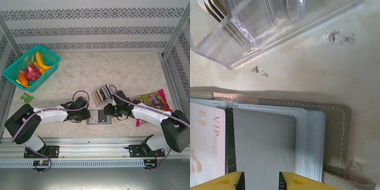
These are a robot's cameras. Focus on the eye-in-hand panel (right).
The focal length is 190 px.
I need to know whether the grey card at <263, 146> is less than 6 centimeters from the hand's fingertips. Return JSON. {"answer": true}
